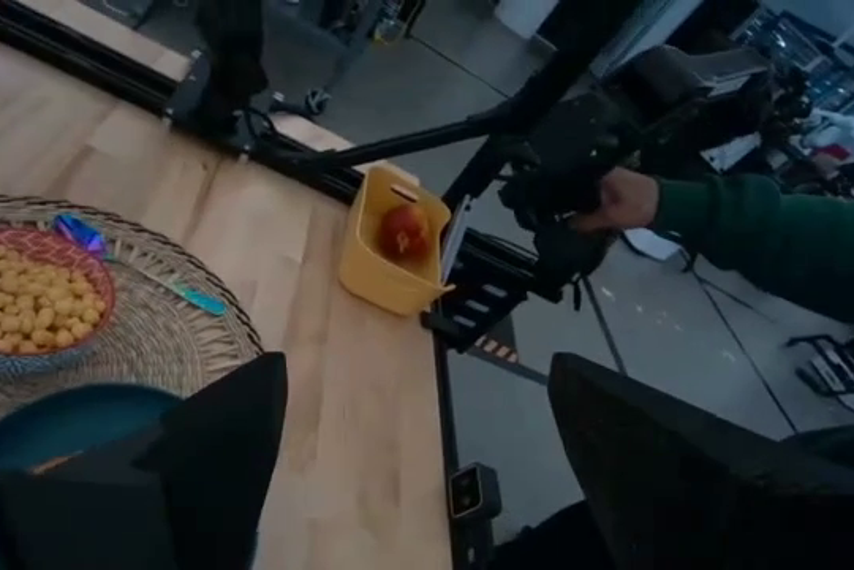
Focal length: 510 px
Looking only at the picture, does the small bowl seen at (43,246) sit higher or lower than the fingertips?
higher
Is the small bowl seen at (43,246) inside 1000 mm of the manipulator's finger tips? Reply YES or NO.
YES
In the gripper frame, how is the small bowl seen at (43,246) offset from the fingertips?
left: 283 mm; down: 52 mm; forward: 302 mm
